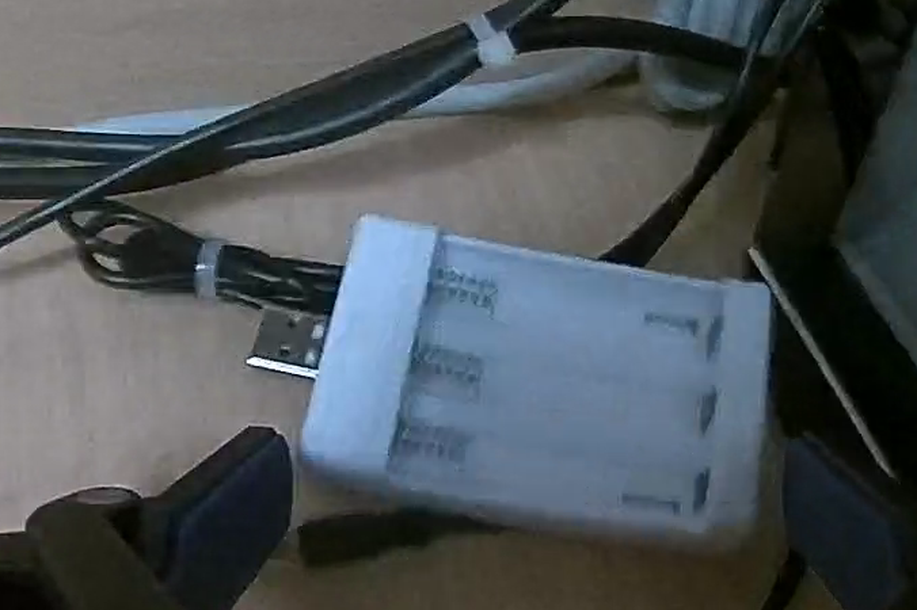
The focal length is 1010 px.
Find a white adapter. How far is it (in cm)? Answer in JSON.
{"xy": [516, 388], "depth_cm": 17.4}
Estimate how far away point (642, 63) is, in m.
0.229
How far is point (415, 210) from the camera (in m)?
0.215
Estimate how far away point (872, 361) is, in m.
0.168
